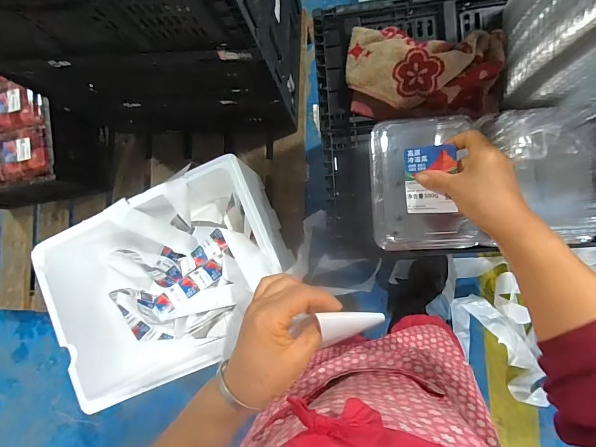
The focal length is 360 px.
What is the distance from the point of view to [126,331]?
3.385ft

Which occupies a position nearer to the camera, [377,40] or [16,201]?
[377,40]

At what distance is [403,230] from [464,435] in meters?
0.24

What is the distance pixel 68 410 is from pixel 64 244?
76.4 centimetres

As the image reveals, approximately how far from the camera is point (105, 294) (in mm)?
1014

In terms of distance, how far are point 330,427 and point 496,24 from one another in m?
0.59

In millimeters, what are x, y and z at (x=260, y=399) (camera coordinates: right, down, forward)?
(-31, 148, 301)

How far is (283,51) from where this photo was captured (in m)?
0.85

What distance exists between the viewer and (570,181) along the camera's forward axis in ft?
1.37

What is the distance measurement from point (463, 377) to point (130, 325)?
89.9 centimetres

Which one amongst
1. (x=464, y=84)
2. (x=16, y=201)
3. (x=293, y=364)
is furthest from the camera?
(x=16, y=201)

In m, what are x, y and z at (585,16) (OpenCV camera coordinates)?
(0.257, -0.185, 0.320)

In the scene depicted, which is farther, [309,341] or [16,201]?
[16,201]

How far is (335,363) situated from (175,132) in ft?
2.90

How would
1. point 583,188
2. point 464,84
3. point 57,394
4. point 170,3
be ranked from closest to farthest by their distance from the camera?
point 583,188 → point 464,84 → point 170,3 → point 57,394

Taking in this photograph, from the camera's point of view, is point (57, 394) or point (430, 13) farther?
point (57, 394)

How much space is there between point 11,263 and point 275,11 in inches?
45.17

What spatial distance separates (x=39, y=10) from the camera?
551 millimetres

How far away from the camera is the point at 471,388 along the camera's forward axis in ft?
1.76

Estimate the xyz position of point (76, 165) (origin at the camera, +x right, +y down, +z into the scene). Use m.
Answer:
(-0.644, -0.170, 1.040)

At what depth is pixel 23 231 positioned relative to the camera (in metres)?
1.20

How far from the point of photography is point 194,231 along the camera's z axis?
107.3cm

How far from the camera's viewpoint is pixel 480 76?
480 mm
